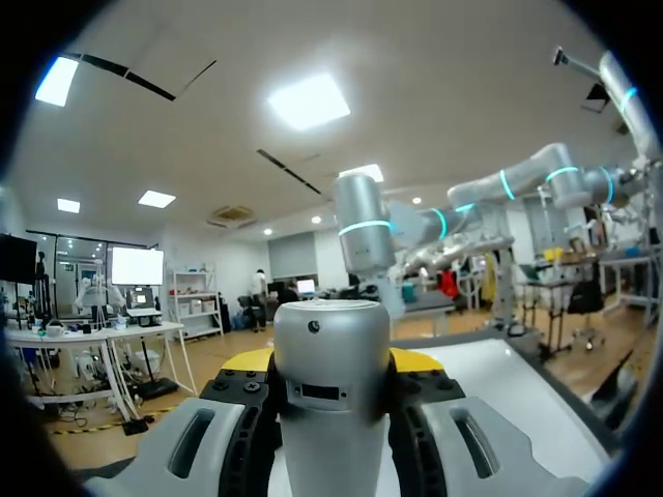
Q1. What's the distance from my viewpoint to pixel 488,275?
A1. 359.0 centimeters.

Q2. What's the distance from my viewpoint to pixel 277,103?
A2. 153.2 centimeters.

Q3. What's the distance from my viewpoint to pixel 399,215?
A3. 43.9 centimeters.

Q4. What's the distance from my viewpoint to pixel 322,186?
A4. 363.7 centimeters.

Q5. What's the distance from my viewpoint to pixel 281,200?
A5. 392.6 centimeters.

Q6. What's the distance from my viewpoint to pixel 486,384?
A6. 32.4 centimeters.

